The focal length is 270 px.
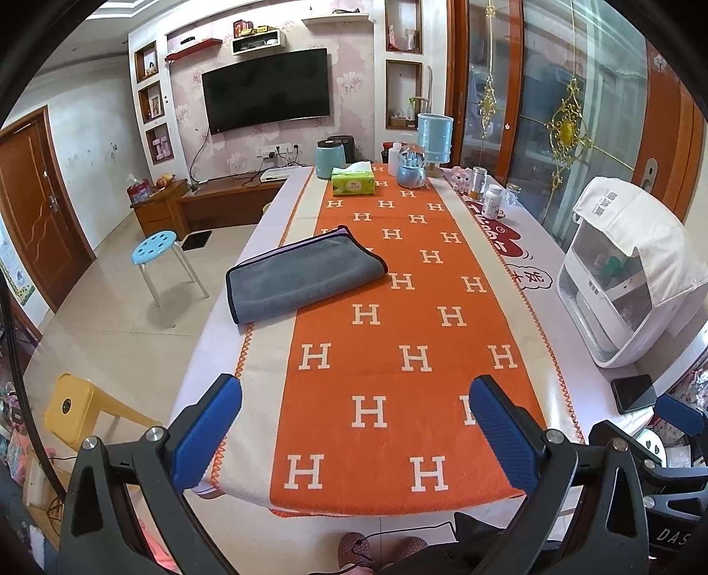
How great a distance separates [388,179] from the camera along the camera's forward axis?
93.9 cm

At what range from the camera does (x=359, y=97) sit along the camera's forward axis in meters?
1.837

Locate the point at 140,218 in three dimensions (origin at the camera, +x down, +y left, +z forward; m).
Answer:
(-0.785, 2.047, 1.971)

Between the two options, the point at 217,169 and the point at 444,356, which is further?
the point at 217,169

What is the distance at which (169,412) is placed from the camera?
1055 millimetres

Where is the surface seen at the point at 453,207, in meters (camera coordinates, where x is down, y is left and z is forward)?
(-0.284, -0.315, 0.772)

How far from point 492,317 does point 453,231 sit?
0.300m

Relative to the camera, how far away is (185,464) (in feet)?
0.199

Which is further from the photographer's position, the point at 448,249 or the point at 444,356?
the point at 448,249

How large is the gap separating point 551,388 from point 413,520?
79.1 cm

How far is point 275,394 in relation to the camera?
1.176 ft

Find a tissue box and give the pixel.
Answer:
(352,181)

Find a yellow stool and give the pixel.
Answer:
(72,408)

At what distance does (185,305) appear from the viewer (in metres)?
1.572

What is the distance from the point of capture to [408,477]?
27.1 centimetres

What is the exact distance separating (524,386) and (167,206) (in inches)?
104.83

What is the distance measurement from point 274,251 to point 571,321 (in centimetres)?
68.2

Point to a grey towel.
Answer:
(302, 276)

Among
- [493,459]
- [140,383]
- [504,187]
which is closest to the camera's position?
[493,459]

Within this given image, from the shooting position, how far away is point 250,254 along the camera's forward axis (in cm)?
60.7

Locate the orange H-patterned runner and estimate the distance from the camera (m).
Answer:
(398,336), 0.428 m
